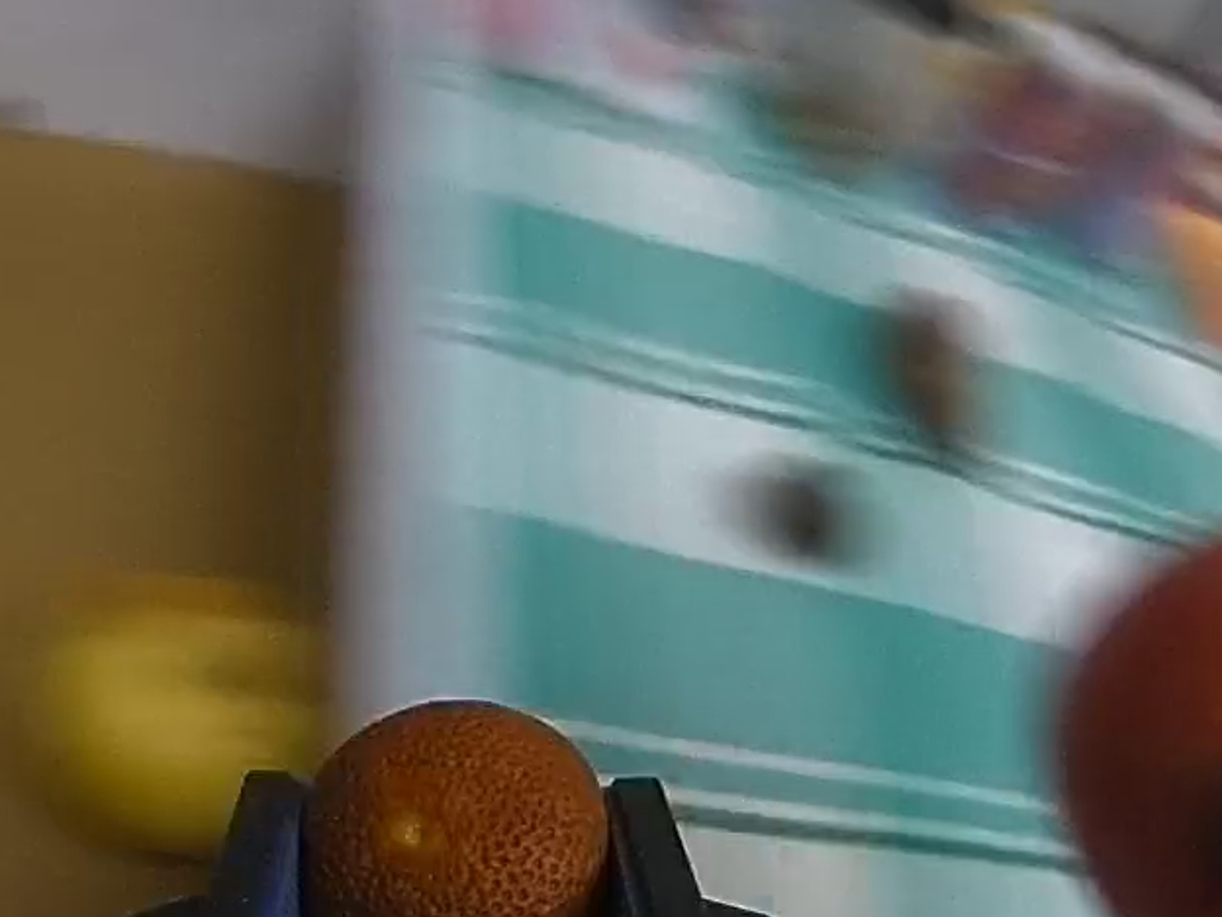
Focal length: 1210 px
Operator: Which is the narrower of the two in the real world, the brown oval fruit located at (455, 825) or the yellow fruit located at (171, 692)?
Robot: the brown oval fruit
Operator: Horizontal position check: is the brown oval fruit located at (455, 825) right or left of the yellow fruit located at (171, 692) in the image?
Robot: right
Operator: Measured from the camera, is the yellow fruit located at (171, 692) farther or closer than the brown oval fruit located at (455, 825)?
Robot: farther
